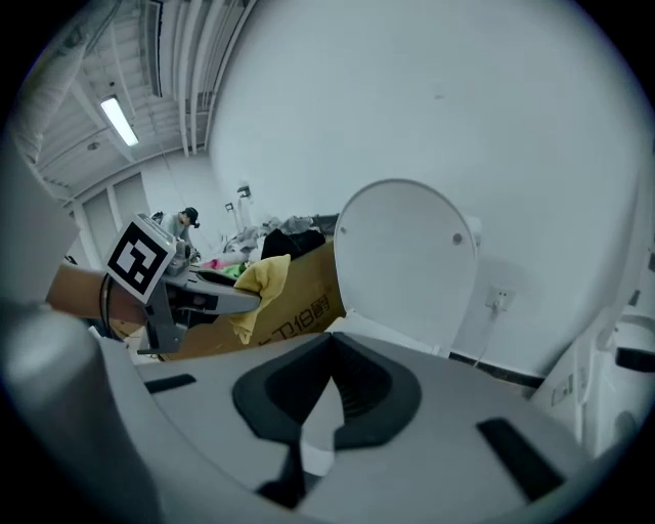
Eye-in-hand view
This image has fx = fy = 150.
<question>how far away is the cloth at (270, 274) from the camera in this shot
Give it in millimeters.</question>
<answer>205mm</answer>
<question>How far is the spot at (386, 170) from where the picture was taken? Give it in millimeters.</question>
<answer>472mm</answer>
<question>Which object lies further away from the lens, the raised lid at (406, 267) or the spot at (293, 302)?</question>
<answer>the spot at (293, 302)</answer>
